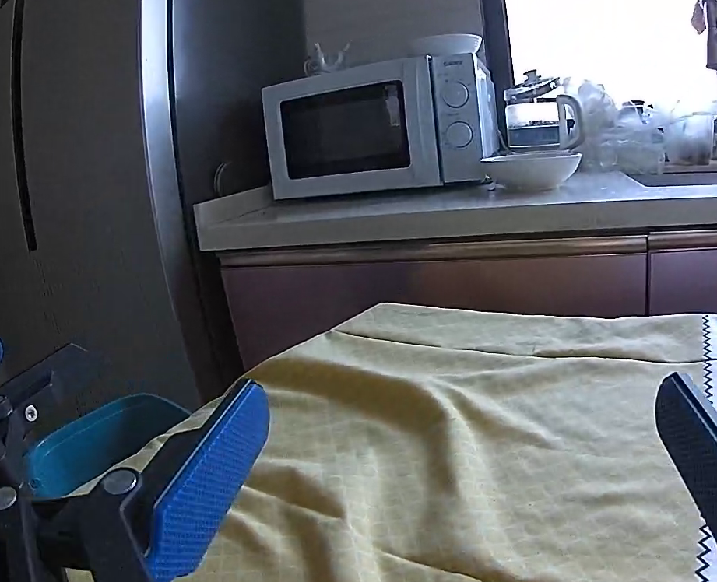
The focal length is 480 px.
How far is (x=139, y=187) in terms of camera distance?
75.5 centimetres

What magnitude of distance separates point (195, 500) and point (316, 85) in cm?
91.4

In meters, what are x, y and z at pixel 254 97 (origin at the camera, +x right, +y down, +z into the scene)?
(-0.253, -0.428, 1.014)

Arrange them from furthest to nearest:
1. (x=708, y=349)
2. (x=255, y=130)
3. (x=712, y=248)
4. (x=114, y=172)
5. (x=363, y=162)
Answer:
1. (x=255, y=130)
2. (x=363, y=162)
3. (x=114, y=172)
4. (x=712, y=248)
5. (x=708, y=349)

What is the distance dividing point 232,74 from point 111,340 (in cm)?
60.6

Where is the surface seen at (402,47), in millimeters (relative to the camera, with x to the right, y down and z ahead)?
(95, -632, 1136)

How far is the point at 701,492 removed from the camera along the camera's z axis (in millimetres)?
72

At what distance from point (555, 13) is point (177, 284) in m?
1.15

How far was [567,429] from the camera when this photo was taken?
282mm

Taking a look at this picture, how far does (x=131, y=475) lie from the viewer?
0.259 feet

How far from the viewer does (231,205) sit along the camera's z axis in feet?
2.99

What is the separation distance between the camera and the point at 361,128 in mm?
879

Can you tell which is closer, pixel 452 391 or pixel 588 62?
pixel 452 391

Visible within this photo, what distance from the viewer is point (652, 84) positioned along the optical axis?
1015 mm

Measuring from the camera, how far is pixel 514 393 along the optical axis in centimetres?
33.5

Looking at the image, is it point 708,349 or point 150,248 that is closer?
point 708,349

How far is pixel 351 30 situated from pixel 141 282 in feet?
2.79

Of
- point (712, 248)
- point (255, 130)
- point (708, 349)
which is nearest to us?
point (708, 349)

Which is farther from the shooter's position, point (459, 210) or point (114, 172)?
point (114, 172)

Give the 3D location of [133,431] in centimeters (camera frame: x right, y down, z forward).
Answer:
(-28.3, 17.3, 52.9)

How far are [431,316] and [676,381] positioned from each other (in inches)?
16.33

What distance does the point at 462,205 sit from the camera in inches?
27.32

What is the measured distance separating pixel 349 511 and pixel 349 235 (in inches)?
20.96
